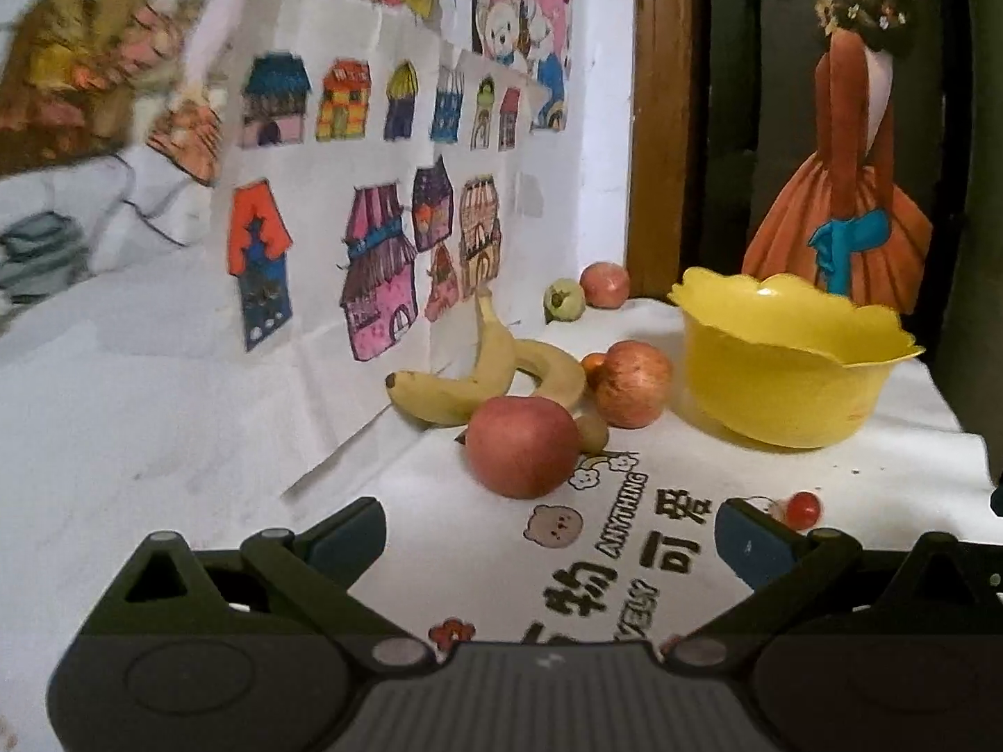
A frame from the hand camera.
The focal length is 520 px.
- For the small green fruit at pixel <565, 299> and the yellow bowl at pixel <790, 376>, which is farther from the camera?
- the small green fruit
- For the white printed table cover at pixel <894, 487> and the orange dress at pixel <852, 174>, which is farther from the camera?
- the orange dress
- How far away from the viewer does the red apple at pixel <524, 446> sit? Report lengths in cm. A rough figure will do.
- ~30cm
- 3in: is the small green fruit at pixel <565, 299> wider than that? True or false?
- false
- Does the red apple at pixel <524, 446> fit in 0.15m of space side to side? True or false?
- true
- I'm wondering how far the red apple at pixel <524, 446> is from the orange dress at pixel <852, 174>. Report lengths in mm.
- ~986mm
